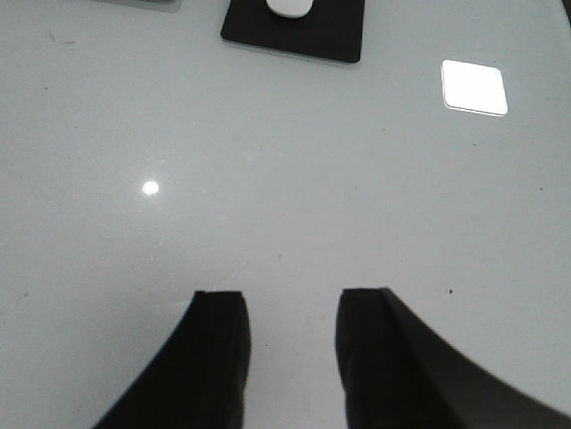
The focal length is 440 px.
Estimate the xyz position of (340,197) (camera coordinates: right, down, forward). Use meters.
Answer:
(0.055, -0.006, 0.418)

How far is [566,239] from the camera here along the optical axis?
1.386 feet

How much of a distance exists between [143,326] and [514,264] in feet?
1.071

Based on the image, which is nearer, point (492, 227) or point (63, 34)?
point (492, 227)

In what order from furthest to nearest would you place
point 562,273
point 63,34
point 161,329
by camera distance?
point 63,34
point 562,273
point 161,329

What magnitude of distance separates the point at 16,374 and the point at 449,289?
0.344 m

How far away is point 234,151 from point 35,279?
0.202 m

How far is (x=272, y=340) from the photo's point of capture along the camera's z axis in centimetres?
34.6

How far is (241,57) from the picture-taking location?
497mm

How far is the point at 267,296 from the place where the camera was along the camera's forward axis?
362 mm

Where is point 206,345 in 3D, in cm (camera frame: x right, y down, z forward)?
(-1.5, 2.8, 8.8)

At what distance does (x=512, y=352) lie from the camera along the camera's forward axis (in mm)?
362

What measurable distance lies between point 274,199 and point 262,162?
0.143 ft

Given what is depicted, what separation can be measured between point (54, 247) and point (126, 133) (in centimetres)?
12.7

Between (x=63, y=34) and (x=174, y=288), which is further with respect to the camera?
(x=63, y=34)

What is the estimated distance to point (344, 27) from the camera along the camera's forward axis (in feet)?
1.770

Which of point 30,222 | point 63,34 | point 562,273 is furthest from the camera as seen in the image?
point 63,34

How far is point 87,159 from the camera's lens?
1.341 feet

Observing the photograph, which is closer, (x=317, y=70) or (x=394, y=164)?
(x=394, y=164)

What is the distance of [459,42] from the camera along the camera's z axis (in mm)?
552

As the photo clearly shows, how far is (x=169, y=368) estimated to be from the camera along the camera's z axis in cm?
8.2

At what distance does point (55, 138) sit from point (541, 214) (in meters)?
0.472

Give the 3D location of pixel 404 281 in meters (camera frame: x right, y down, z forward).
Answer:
(0.106, 0.067, 0.382)
